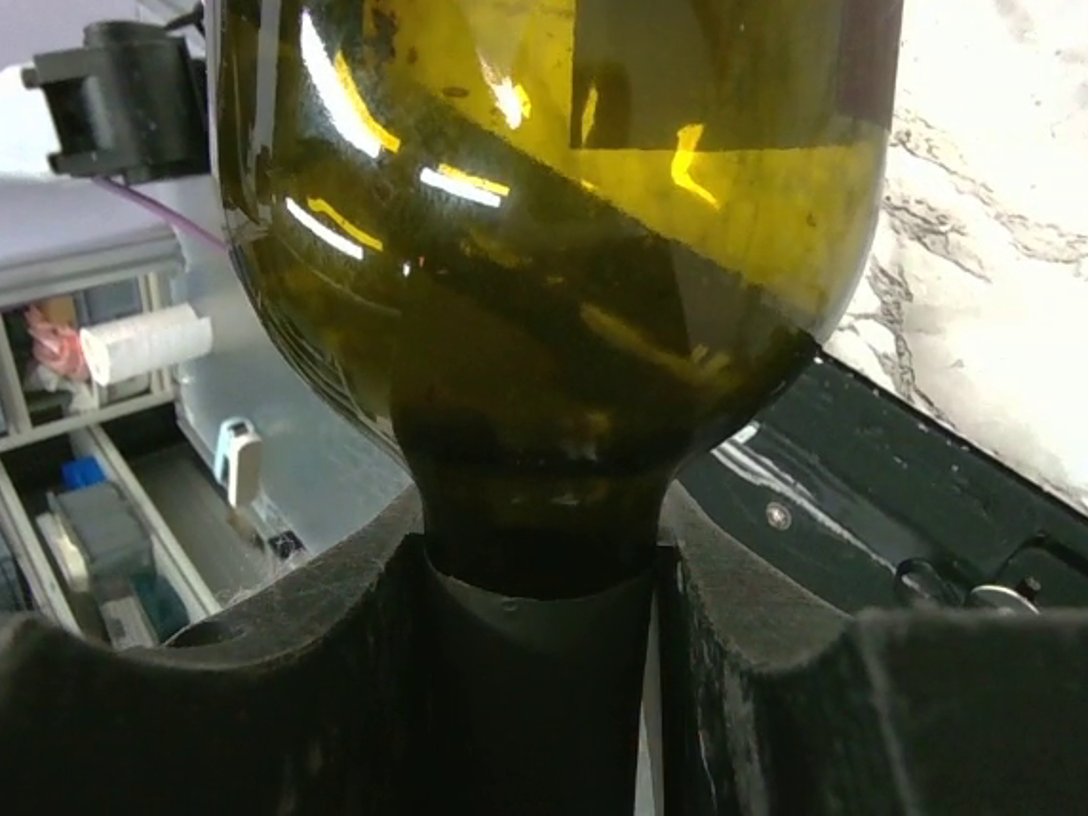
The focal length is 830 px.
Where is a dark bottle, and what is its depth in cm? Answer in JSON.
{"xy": [554, 94], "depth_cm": 6.8}
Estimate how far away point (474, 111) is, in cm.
6.9
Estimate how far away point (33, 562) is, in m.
2.185
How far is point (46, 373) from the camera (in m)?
2.319
